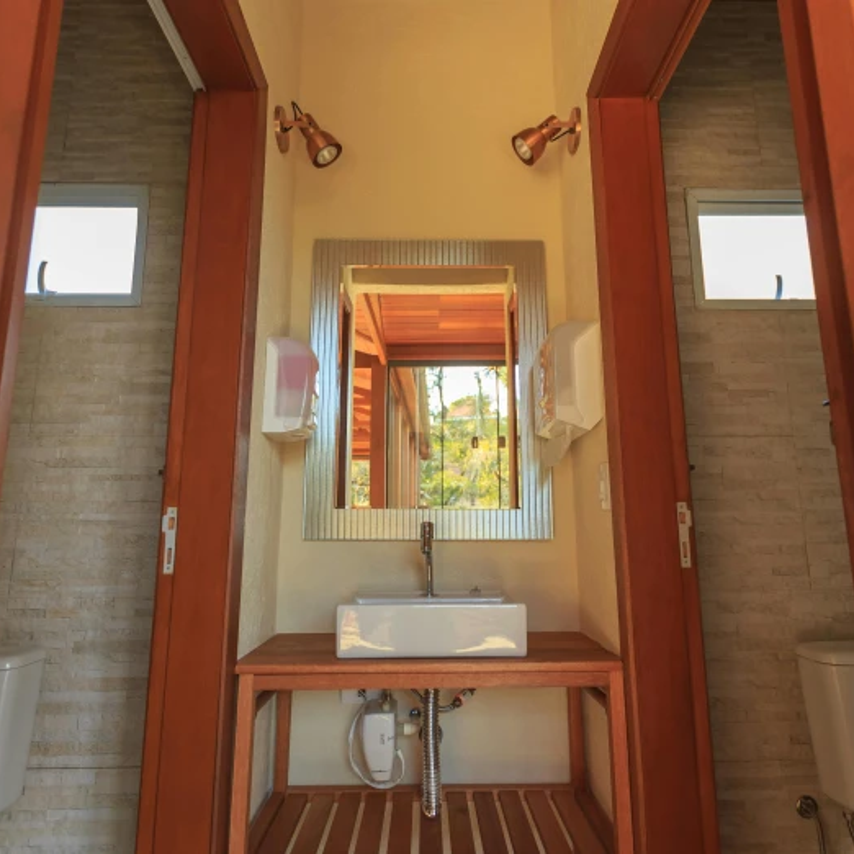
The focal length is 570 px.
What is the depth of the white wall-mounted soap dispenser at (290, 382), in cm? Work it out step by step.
Endpoints: (292, 338), (287, 440)
Actual size ~ 31.0 cm
Apparent size = sqrt((292 - 287)**2 + (440 - 338)**2) = 102 px
Distance from the camera = focal length * actual size / apparent size = 570 * 31.0 / 102 = 173.2 cm
